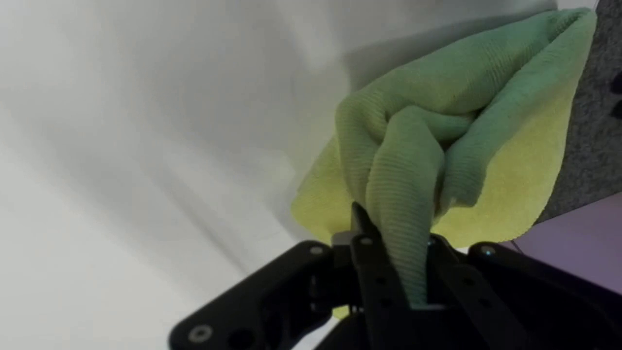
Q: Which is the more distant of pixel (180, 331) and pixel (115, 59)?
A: Pixel (115, 59).
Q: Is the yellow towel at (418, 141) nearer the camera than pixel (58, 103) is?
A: Yes.
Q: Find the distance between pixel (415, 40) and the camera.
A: 185 mm.
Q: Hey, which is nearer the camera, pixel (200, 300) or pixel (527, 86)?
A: Pixel (527, 86).
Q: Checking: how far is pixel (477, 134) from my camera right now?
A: 157 mm.
